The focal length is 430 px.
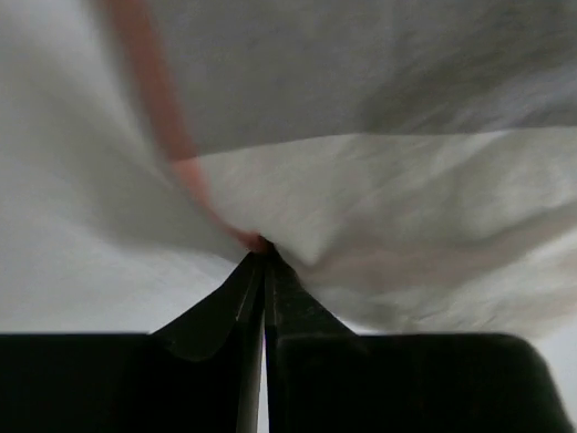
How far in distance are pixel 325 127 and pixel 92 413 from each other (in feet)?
0.37

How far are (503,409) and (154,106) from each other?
10.4cm

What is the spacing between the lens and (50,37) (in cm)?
9.5

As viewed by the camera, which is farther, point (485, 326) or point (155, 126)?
point (485, 326)

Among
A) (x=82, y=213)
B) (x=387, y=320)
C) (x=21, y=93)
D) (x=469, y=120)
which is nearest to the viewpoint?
(x=21, y=93)

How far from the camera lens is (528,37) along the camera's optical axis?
0.13 metres

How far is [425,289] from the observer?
0.594 ft

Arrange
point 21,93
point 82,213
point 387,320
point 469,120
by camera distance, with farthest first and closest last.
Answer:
1. point 387,320
2. point 469,120
3. point 82,213
4. point 21,93

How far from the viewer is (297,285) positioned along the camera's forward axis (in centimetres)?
10.9

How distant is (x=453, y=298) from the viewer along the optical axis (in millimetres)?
184

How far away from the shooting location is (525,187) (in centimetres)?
16.6

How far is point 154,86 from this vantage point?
4.29 inches

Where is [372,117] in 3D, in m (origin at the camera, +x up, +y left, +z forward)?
(0.030, -0.026, 0.134)

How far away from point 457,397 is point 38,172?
0.371 feet

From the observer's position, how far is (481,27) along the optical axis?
4.81 inches

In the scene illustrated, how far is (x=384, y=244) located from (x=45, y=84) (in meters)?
0.12

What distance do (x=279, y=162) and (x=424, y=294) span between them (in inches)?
3.56

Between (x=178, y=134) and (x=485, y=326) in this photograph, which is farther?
(x=485, y=326)

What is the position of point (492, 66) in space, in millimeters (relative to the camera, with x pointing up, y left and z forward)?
(46, -63, 133)

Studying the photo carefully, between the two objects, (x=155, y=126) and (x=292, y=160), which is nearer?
(x=155, y=126)

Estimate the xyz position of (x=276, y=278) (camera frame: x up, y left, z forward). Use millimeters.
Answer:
(-16, 3, 113)

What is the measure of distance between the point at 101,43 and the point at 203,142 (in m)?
0.04

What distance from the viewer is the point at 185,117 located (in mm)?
117
